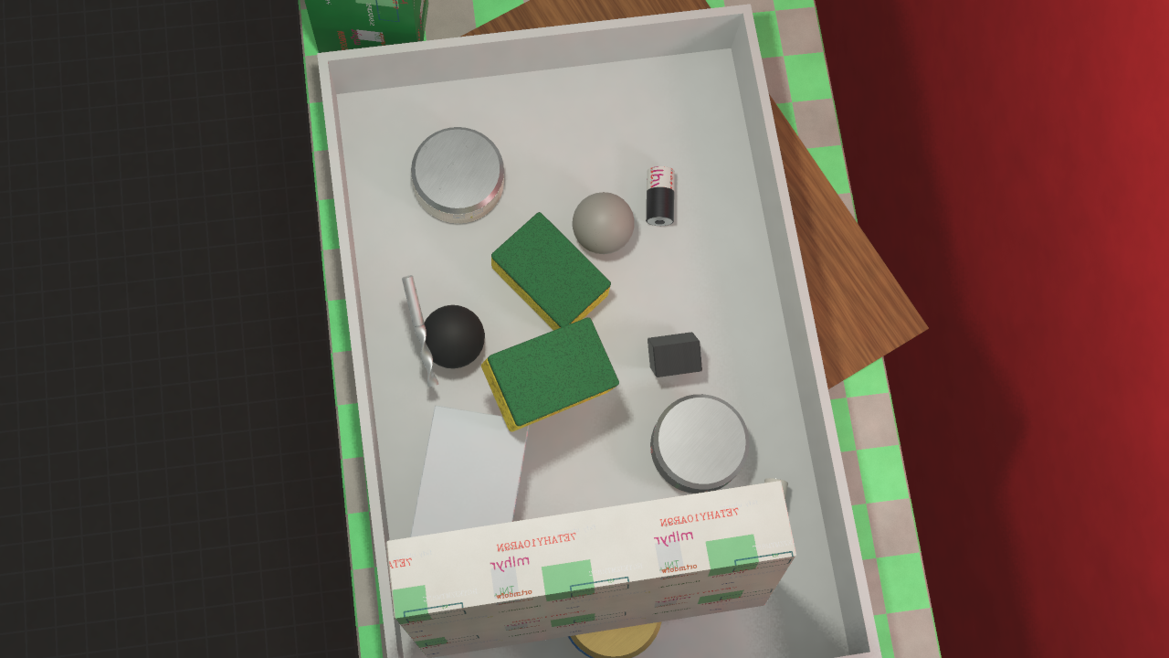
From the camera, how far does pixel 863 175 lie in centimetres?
218.3

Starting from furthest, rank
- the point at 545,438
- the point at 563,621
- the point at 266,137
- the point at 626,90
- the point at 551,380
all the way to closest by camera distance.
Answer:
the point at 266,137
the point at 626,90
the point at 545,438
the point at 551,380
the point at 563,621

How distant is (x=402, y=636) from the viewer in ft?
4.038

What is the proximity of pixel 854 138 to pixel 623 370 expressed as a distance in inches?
40.82

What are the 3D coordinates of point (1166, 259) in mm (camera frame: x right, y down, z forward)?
(526, -63, 1294)

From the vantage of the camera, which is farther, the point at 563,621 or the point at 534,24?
the point at 534,24

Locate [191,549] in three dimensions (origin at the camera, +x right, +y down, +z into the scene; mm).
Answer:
(-577, 324, 2100)

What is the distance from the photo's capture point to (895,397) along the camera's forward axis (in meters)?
2.151

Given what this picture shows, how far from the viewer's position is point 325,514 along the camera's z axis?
6.970 ft

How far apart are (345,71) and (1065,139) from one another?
0.733 meters

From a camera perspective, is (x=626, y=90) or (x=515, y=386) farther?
(x=626, y=90)

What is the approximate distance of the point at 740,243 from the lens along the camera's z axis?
1.341 metres

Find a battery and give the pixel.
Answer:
(660, 196)

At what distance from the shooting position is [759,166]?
4.400 feet

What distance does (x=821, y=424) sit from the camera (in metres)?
1.239

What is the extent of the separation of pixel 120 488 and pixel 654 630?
46.35 inches

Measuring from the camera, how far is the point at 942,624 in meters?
2.055

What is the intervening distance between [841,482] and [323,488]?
110.7cm
